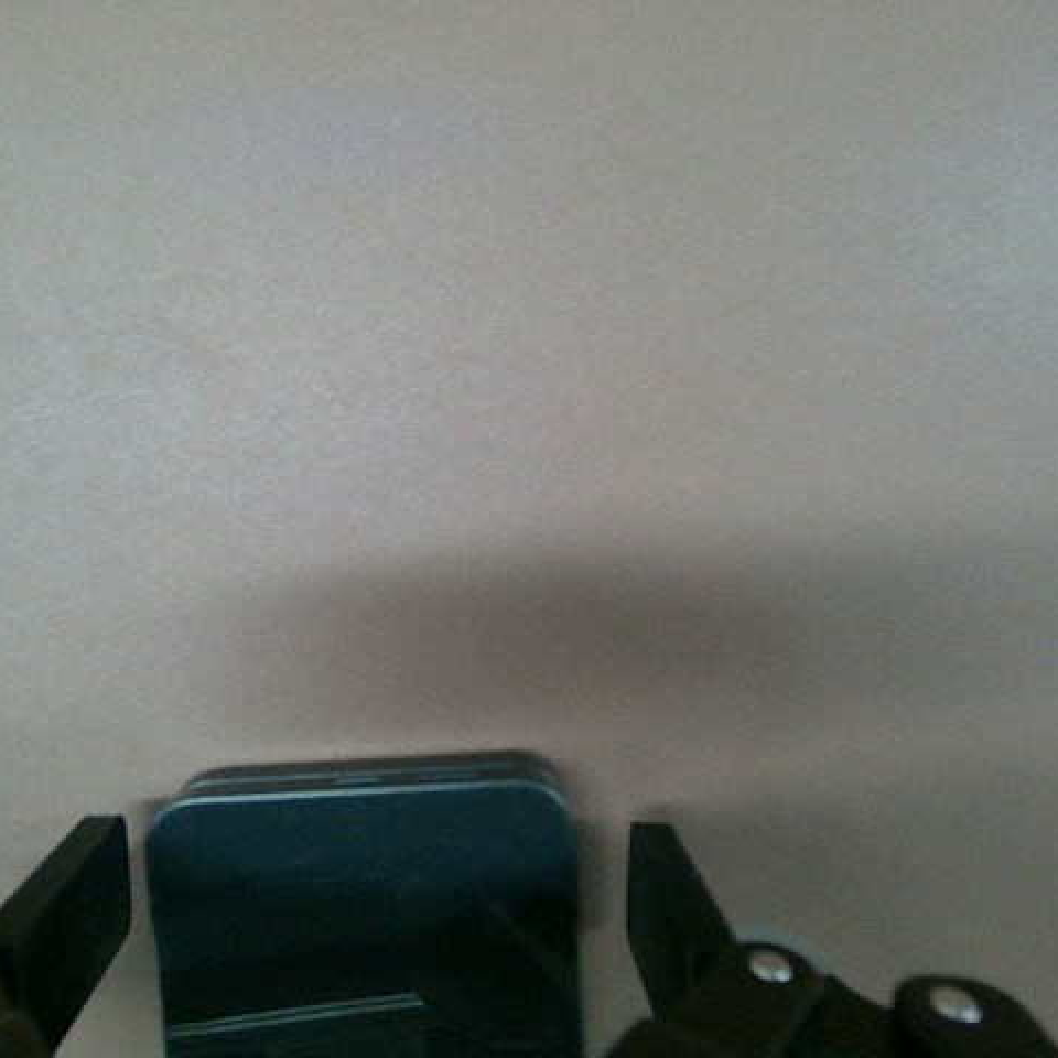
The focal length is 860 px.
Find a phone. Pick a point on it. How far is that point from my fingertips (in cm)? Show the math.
Where the fingertips would meet: pixel (385, 842), depth ≈ 16.4 cm
Phone: pixel (375, 909), depth ≈ 14.4 cm
Forward = object depth - fingertip depth = 14.4 - 16.4 = -2.0 cm
Right of the fingertips ≈ 0.0 cm
Down from the fingertips ≈ 0.4 cm
Straight-line distance = √(forward² + right² + down²) = √((-2.0)² + 0.0² + 0.4²) = 2.0 cm
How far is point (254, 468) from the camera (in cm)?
15.6
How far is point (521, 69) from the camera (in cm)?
15.3
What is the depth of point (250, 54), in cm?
15.4
